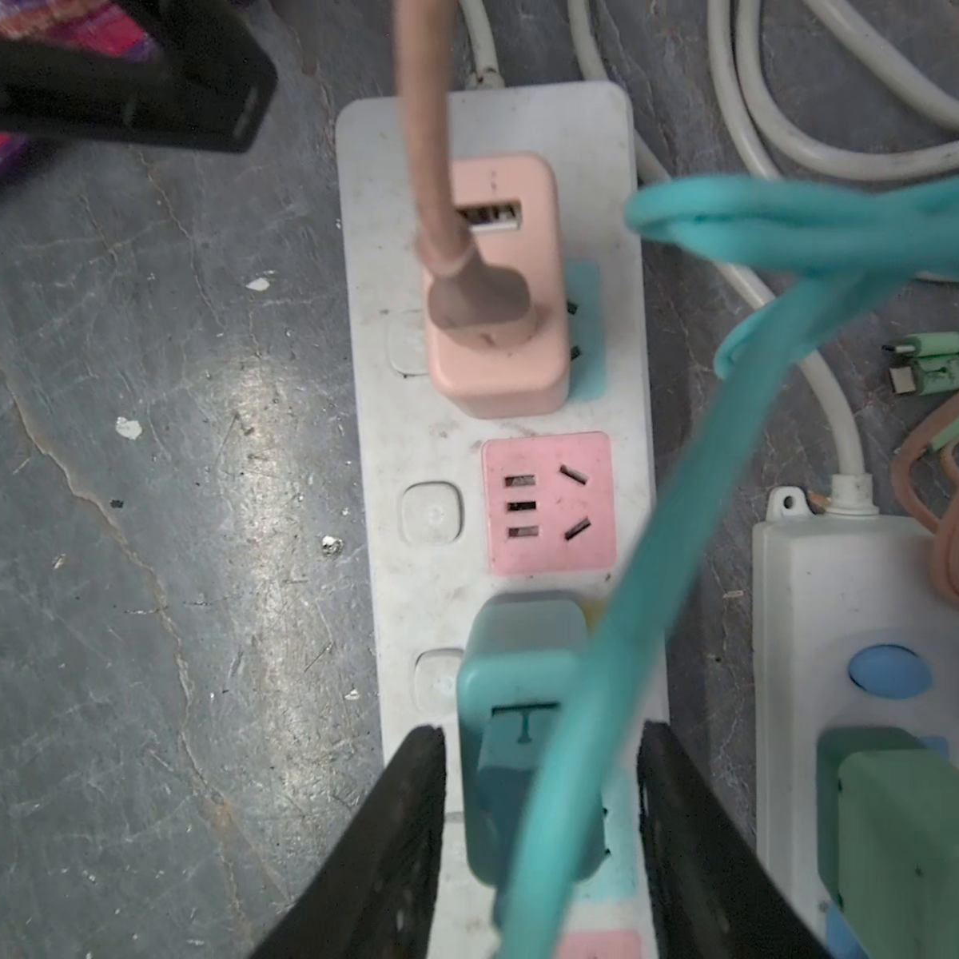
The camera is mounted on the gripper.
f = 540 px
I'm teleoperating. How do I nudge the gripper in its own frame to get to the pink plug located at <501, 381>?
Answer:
That's 9 millimetres to the left, 54 millimetres up and 39 millimetres forward.
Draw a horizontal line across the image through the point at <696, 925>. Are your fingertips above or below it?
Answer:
The fingertips appear above the point at <696, 925> in the image.
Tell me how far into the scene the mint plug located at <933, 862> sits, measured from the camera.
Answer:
I'd say 102 millimetres.
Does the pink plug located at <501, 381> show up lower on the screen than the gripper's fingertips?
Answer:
No.
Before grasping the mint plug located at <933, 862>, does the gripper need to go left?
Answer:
no
